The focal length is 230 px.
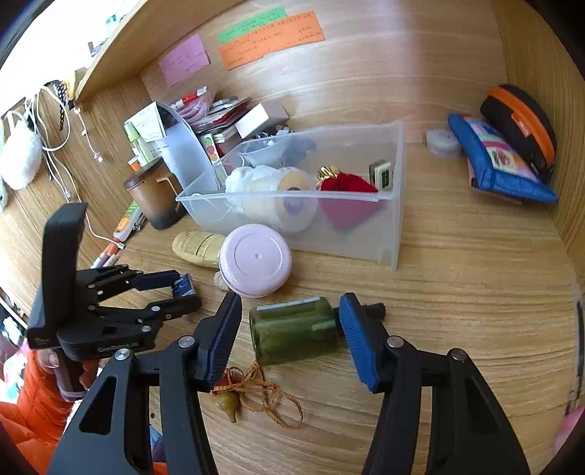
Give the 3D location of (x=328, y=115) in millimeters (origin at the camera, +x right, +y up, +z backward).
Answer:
(73, 234, -363)

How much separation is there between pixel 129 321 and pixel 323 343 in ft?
0.483

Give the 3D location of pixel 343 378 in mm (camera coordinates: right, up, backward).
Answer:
(37, -93, -132)

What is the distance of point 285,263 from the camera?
0.601 feet

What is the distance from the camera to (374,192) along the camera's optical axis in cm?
24.6

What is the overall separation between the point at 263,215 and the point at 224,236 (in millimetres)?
75

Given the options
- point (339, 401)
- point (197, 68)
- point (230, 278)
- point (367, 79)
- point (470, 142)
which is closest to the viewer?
point (339, 401)

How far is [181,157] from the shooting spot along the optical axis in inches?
15.74

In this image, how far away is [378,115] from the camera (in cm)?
32.7

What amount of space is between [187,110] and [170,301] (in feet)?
1.213

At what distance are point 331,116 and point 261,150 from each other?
14.8cm

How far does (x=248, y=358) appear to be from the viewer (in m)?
0.163

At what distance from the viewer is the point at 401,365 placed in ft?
0.201

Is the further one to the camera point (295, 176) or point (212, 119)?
point (212, 119)

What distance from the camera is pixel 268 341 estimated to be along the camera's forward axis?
0.383ft

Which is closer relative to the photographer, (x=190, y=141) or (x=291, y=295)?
(x=291, y=295)

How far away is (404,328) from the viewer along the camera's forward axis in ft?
0.466

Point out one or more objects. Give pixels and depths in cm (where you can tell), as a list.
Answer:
- orange-cord charm (256, 395)
- dark green bottle (294, 334): 11.9 cm
